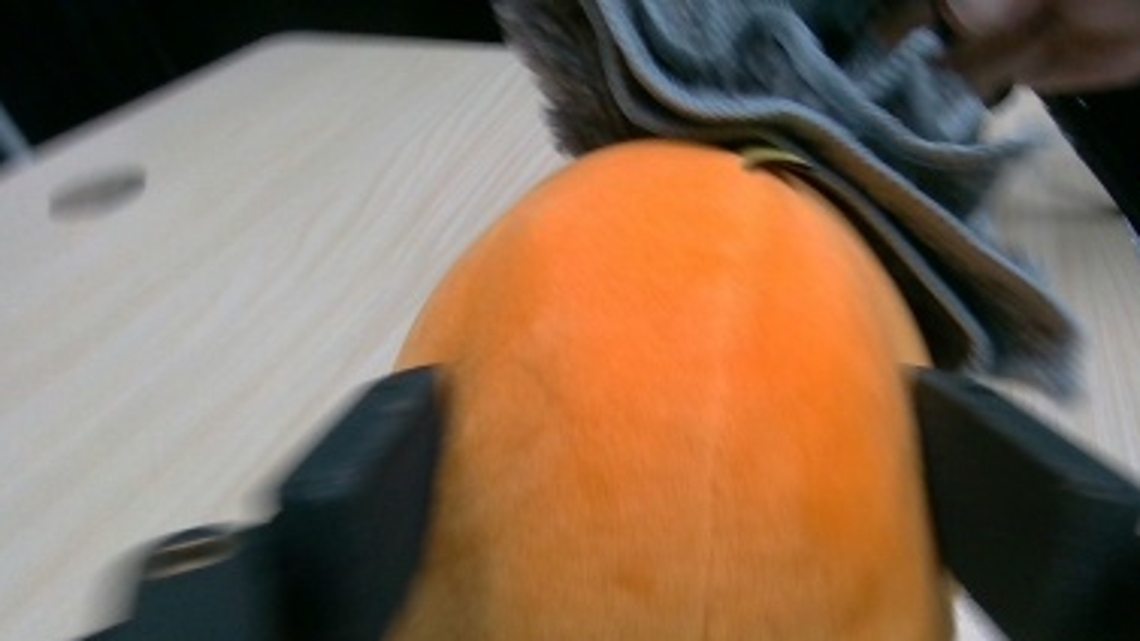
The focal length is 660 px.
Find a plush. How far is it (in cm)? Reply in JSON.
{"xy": [681, 575], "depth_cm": 7.3}
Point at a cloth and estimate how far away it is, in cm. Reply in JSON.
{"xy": [715, 71], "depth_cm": 12.8}
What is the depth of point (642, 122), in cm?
13.0
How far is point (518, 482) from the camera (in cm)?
7.9
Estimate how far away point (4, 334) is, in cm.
27.9
